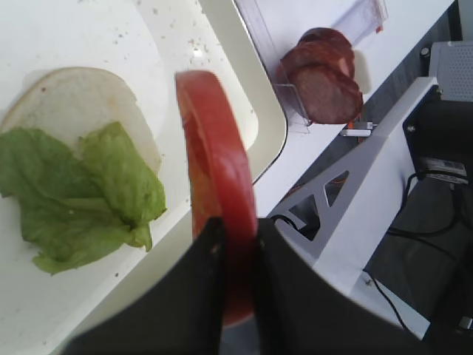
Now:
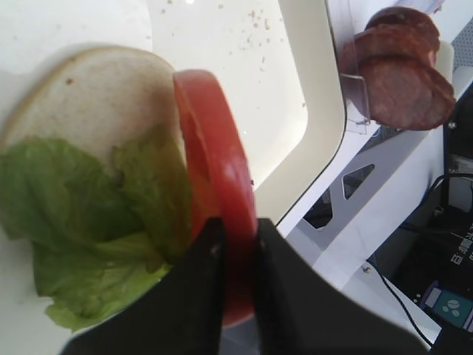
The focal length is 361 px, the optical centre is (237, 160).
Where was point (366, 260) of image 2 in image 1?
[363, 270]
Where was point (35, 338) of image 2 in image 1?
[28, 292]
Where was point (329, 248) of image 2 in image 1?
[321, 256]
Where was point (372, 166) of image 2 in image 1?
[347, 172]
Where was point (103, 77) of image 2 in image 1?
[68, 87]
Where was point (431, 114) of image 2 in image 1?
[346, 107]
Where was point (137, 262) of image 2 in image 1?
[95, 217]
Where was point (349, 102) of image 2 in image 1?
[289, 107]
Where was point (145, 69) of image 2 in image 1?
[100, 81]
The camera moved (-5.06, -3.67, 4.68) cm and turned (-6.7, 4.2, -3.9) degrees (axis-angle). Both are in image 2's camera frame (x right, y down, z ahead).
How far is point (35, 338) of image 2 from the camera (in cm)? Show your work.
In image 1: (28, 292)
Lens distortion: small
Corrected for the turn = (28, 292) rotated by (6.7, -4.2, 3.9) degrees = (-8, 236)
Disparity in y = 236 - 338 = -102 px
Pixels from centre = 236 - 160 = 76 px
Depth = (focal length × move down - pixels from centre × move ahead) / disparity = (361 × (-3.67) - 76 × 4.68) / (-102) = (-1324.87 - 355.68) / (-102) = -1680.55 / (-102) = 16.5 cm
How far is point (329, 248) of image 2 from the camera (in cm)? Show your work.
In image 1: (321, 256)
Lens distortion: small
Corrected for the turn = (321, 256) rotated by (6.7, -4.2, 3.9) degrees = (287, 215)
Disparity in x = 287 - 329 = -42 px
Pixels from centre = 287 - 237 = 50 px
Depth = (focal length × move right - pixels from centre × move ahead) / disparity = (361 × (-5.06) - 50 × 4.68) / (-42) = (-1826.66 - 234) / (-42) = -2060.66 / (-42) = 49.1 cm
